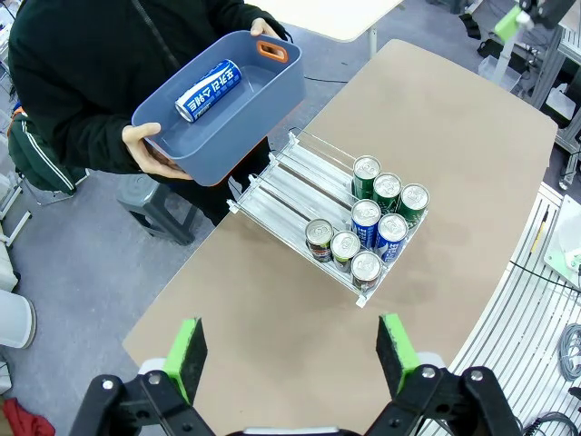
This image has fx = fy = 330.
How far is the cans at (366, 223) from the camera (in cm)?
55.0
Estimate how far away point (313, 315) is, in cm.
64.2
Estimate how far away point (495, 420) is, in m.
0.07
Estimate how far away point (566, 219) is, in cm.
71.3
